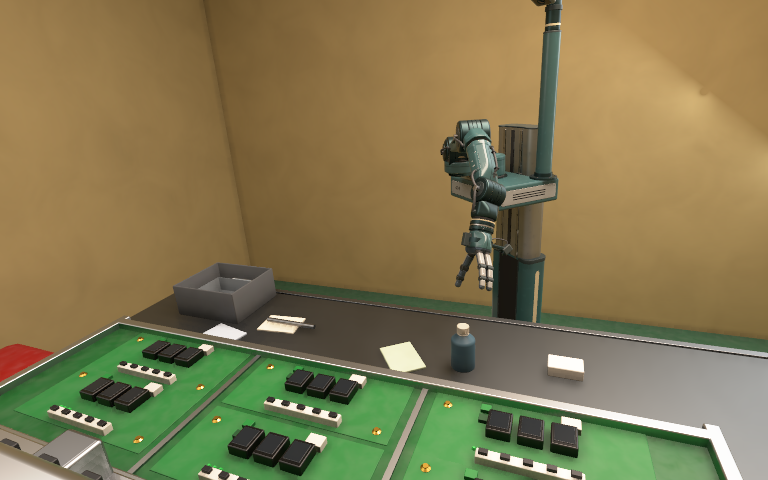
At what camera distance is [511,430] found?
0.770m

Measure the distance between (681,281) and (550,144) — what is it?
1844mm

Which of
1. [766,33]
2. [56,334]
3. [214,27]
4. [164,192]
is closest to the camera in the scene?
[766,33]

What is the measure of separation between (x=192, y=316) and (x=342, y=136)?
1882mm

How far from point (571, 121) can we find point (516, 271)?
1342mm

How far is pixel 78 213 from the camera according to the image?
7.964 ft

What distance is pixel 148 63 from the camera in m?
2.774

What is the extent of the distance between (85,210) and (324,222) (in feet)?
5.160

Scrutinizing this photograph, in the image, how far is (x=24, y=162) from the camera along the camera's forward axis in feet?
7.100

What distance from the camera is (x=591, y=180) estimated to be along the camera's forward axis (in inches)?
102.07

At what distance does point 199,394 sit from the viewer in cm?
93.1

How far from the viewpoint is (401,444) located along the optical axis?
29.95 inches

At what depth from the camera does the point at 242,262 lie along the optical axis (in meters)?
3.755

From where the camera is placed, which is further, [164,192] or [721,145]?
[164,192]

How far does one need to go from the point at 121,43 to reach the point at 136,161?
71.1 centimetres

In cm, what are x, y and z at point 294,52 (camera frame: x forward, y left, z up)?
(302.6, 63.9, 133.8)

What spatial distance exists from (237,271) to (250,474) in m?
1.130

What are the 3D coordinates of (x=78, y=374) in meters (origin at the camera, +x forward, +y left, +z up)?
(1.030, 0.742, -0.327)

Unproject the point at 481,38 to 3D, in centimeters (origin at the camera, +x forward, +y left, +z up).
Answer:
(255.7, -58.8, 121.5)

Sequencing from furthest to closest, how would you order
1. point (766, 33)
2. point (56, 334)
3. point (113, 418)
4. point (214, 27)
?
point (214, 27), point (56, 334), point (766, 33), point (113, 418)

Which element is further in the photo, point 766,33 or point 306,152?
point 306,152

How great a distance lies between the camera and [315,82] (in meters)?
3.042

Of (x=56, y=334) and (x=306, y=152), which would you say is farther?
(x=306, y=152)
